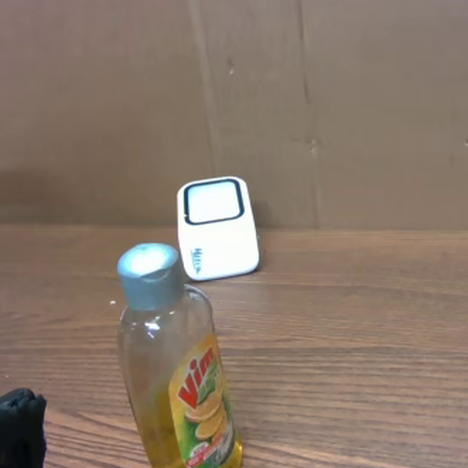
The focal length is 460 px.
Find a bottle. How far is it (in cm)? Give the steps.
Location: (171, 368)
Edges: (126, 384), (221, 363)
Size in the image = √((221 - 126)² + (384 - 363)²) = 97 px
Physical size ≈ 5.3 cm
Depth = focal length × physical size / size in the image = 460 × 5.3 / 97 = 25.1 cm
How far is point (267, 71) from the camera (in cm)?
58.7
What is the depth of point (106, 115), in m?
0.686
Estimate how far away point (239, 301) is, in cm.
49.6
